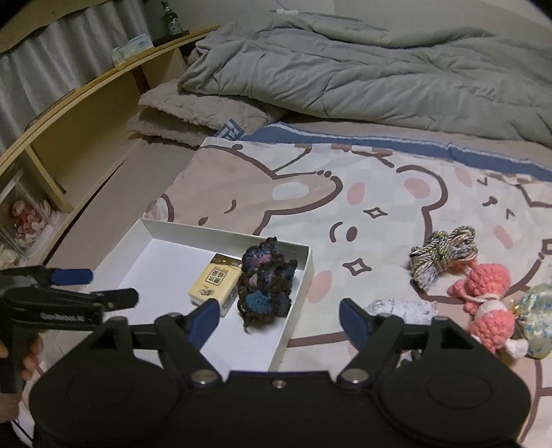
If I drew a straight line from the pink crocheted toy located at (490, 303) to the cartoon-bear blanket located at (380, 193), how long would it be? 24.2cm
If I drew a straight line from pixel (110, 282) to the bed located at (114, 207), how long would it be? 29.4cm
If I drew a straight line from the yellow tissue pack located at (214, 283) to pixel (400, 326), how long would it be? 26.6cm
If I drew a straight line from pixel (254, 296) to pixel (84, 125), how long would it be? 98.5cm
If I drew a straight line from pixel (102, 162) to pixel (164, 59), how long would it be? 51.0cm
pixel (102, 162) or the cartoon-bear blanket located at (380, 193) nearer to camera The cartoon-bear blanket located at (380, 193)
